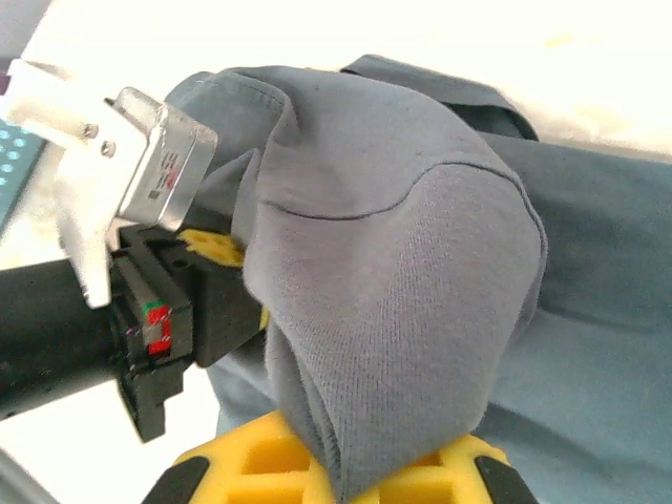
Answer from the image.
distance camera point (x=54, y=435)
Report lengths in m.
around 0.337 m
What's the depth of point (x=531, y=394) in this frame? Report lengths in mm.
around 208 mm
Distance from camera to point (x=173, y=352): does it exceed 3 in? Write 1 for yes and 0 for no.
1
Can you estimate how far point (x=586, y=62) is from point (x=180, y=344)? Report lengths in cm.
around 30.0 cm
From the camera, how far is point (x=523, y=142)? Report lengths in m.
around 0.243 m
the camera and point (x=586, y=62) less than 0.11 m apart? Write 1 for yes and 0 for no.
0
